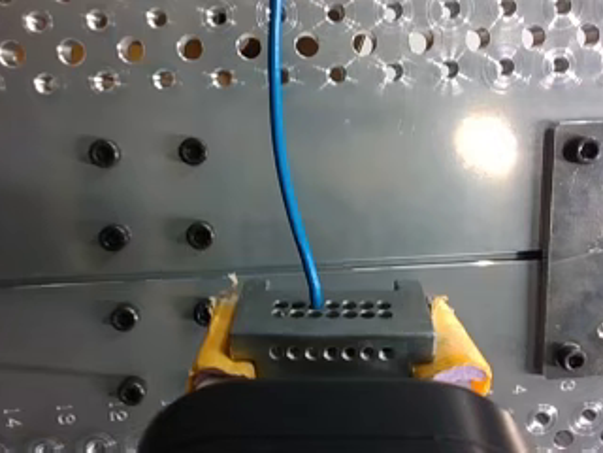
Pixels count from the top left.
Query: Depth estimate for the point at (98, 287), please. In mm, please.
Result: 214 mm
Query: camera to the point at (110, 63) distance pls
In mm, please.
Result: 199 mm
Query: Please tell me the depth of the point at (172, 270) as seen from the camera. In mm, please.
Result: 213 mm
Query: What's the distance from my viewpoint to the point at (19, 297)? In mm, please.
Result: 214 mm
Query: The point at (132, 65) — depth? In mm, please.
Result: 199 mm
Query: So how far away from us is the point at (178, 248) in this picture? In mm, please.
Result: 212 mm
